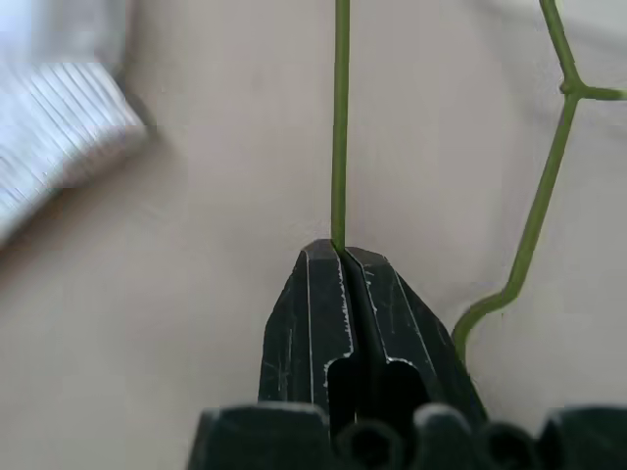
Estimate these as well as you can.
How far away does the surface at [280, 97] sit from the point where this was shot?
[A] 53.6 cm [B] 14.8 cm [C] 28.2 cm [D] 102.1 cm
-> B
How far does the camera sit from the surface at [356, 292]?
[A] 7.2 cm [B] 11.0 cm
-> A
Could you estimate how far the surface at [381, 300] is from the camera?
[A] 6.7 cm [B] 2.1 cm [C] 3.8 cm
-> A
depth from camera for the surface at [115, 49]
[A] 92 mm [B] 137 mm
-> B
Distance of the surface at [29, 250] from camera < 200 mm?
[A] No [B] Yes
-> B
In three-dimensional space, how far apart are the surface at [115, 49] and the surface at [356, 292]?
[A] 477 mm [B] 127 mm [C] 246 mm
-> B
